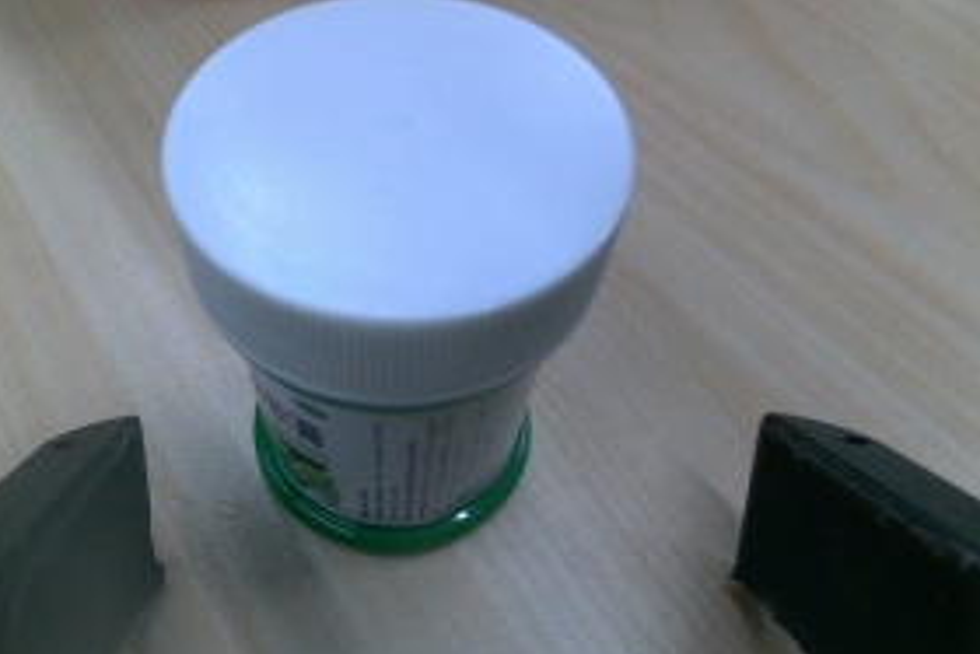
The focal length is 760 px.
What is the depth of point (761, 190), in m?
0.137
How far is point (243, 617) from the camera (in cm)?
10.0
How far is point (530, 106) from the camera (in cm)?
6.7
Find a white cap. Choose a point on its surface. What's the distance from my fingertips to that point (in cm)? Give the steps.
Where the fingertips would meet: pixel (440, 459), depth ≈ 11.2 cm
White cap: pixel (400, 141), depth ≈ 6.5 cm
Forward = object depth − fingertip depth = 6.5 − 11.2 = -4.7 cm
Right of the fingertips ≈ -0.7 cm
Down from the fingertips ≈ -3.0 cm
Total distance = √(forward² + right² + down²) = √((-4.7)² + (-0.7)² + (-3.0)²) = 5.6 cm
